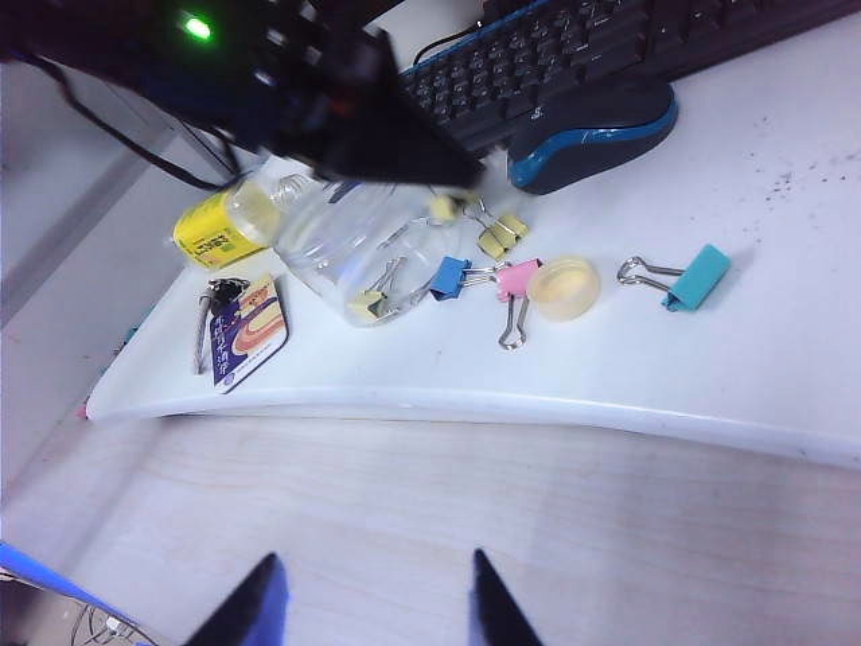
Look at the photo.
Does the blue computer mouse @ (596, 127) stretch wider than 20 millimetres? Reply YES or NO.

YES

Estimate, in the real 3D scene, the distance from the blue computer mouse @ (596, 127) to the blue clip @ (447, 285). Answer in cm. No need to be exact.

12

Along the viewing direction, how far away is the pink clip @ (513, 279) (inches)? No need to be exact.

12

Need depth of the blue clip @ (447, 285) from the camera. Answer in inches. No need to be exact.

14

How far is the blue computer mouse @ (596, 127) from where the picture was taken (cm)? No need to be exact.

32

